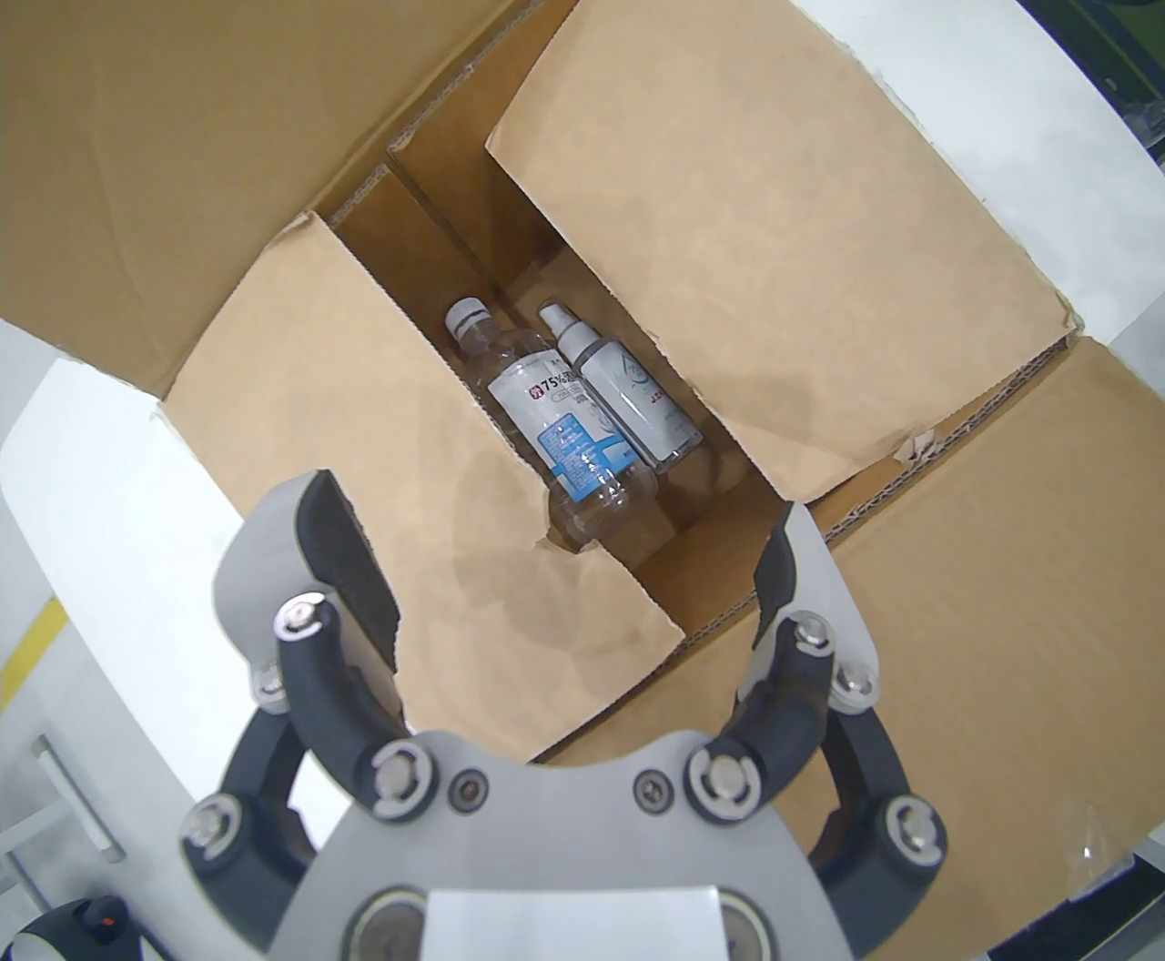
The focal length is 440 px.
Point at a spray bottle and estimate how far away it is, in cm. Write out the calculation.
Location: (633, 400)
Opposite edges: (552, 302), (683, 457)
Span in the image = sqrt((683 - 552)**2 + (457 - 302)**2) = 203 px
Real span ~ 13.9 cm
Depth = focal length * real span / span in the image = 440 * 13.9 / 203 = 30.1 cm
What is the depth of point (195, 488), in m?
0.325
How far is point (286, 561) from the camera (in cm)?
8.6
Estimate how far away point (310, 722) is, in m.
0.066
